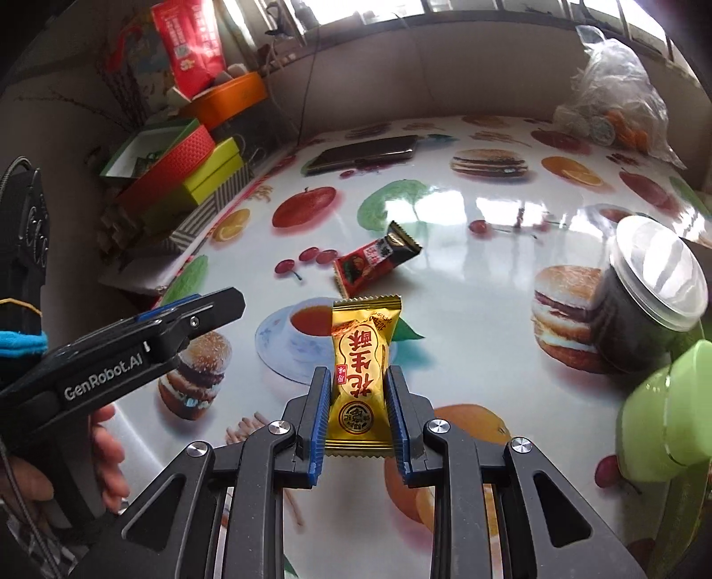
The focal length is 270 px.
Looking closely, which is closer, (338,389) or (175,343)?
(175,343)

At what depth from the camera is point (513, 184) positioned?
0.728 ft

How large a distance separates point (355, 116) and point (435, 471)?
604 mm

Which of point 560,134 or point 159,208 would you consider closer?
point 560,134

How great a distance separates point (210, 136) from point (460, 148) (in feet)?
1.381

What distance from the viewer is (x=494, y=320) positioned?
149 mm

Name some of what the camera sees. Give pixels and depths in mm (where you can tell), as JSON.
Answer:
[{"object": "yellow snack packet", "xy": [363, 374], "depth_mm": 113}, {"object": "green cup", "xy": [668, 414]}, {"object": "worktop", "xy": [467, 276], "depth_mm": 174}, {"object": "clear jar", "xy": [645, 303]}]

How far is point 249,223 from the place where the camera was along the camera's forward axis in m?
0.331

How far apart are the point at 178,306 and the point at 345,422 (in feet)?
0.307

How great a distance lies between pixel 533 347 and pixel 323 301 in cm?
14.5

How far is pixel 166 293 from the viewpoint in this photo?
0.994 ft

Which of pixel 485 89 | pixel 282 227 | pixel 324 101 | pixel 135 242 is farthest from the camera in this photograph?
pixel 135 242

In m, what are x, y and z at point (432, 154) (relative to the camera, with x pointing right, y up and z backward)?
(0.099, 0.191, -0.305)

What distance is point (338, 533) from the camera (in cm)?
10.3

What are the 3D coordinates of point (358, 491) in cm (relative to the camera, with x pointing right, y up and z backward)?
(0.2, -9.5, -11.5)

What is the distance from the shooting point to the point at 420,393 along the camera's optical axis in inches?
5.43

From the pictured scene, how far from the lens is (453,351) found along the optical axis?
5.76 inches

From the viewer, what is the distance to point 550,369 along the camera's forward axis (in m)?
0.118
